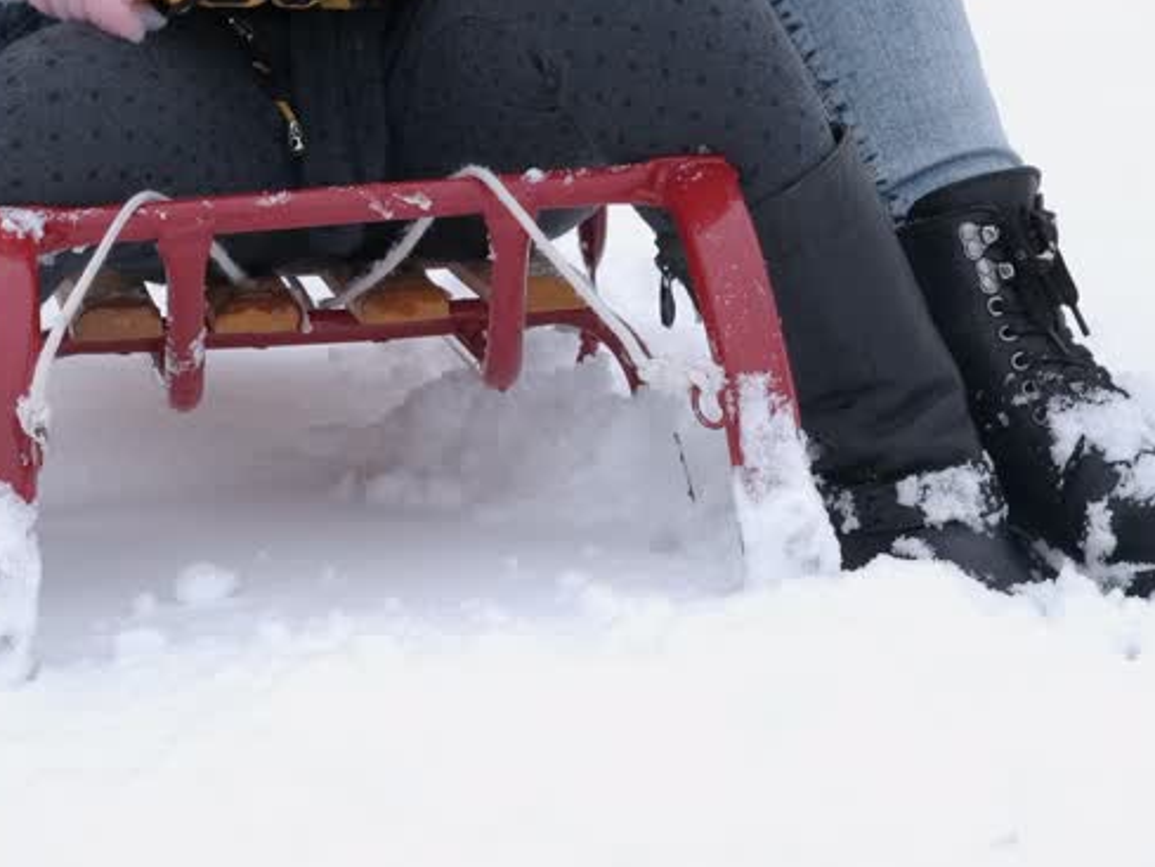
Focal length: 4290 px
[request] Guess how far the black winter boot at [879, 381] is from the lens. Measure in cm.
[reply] That's 188.7 centimetres.
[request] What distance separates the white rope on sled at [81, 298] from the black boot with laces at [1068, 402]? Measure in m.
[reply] Roughly 0.471 metres.
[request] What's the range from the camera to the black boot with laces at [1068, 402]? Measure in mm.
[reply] I'd say 1988 millimetres.
